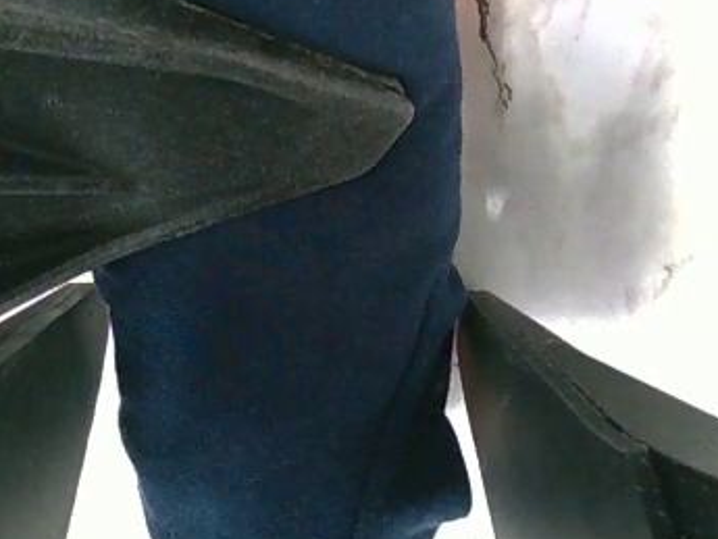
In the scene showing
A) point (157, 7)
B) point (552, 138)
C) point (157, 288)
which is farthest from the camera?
point (552, 138)

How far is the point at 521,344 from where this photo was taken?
110 millimetres

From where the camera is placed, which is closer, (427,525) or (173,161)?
(173,161)

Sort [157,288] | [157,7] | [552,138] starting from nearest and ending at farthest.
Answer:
[157,7], [157,288], [552,138]

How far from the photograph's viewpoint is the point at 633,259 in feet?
0.459

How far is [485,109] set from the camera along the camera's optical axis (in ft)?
0.426

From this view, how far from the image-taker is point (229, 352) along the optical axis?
0.116 metres

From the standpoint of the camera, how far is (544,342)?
111 mm

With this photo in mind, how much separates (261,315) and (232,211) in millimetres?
20

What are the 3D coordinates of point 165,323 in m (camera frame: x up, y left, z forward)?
(-0.007, 0.027, 0.113)

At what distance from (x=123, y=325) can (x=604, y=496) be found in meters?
0.071

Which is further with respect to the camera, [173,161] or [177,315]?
[177,315]

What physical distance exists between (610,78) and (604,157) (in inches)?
0.53

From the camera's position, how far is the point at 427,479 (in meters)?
0.138

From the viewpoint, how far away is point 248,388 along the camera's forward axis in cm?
11.9

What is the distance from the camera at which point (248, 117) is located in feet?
0.296

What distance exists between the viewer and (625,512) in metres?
0.069

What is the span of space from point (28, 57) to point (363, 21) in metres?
0.039

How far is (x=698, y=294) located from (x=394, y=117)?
0.070 m

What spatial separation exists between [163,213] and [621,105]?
7.1 cm

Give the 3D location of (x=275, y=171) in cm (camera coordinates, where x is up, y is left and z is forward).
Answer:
(1.2, 1.0, 9.8)

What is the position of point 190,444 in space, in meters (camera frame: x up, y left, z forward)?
(-0.026, 0.025, 0.121)
